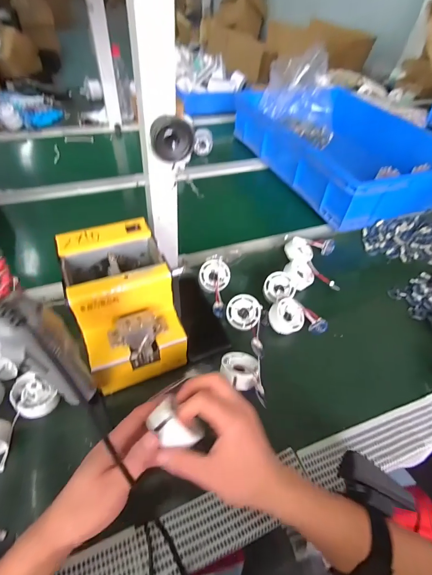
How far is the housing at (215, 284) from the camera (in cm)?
53.6
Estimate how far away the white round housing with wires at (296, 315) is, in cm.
50.6
